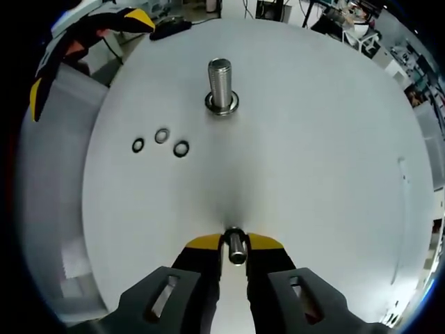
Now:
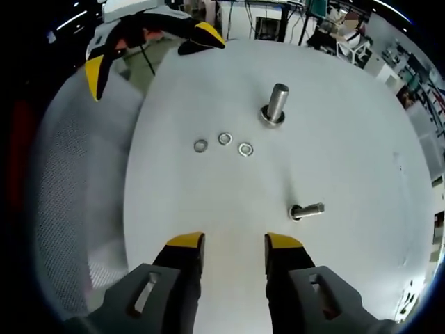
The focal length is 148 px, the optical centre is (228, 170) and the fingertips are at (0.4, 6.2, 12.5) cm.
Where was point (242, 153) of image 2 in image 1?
[178, 153]
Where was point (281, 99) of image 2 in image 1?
[223, 79]
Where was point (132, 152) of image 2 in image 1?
[89, 151]
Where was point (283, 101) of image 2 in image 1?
[226, 81]
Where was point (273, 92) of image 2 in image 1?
[210, 71]
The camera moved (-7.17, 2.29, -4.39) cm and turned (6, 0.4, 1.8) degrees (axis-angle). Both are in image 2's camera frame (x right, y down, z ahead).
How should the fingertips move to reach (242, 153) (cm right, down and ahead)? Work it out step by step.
Same point in image 1: (178, 153)
Lens distortion: small
Corrected for the turn = (178, 153) rotated by (-6, -0.4, -1.8) degrees = (177, 170)
Disparity in x = 177 − 242 = -65 px
Pixels from centre = 177 − 228 = -51 px
Depth = (focal length × move right − pixels from centre × move ahead) ÷ disparity = (148 × (-7.17) − (-51) × (-4.39)) ÷ (-65) = (-1061.16 − 223.89) ÷ (-65) = -1285.05 ÷ (-65) = 19.8 cm
Right of the camera = (x − centre x) × depth ÷ focal length = (242 − 228) × 19.8 ÷ 148 = 1.9 cm
Down from the camera = (y − centre y) × depth ÷ focal length = (153 − 170) × 19.8 ÷ 148 = -2.3 cm
From the fingertips = (right, down, depth) − fingertips = (1.9, -2.3, 19.8) − (0.4, 6.2, 12.5) = (1.5, -8.5, 7.3) cm
Between the fingers? no
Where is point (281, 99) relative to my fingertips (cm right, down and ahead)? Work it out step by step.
Same point in image 1: (223, 79)
Lens distortion: too large to triangulate
Estimated depth ≈ 15.5 cm
Right of the camera ≈ 6.4 cm
Down from the camera ≈ -8.5 cm
From the fingertips = (right, down, depth) − fingertips = (6.4, -8.5, 15.5) − (0.4, 6.2, 12.5) = (6.0, -14.7, 3.0) cm
Between the fingers? no
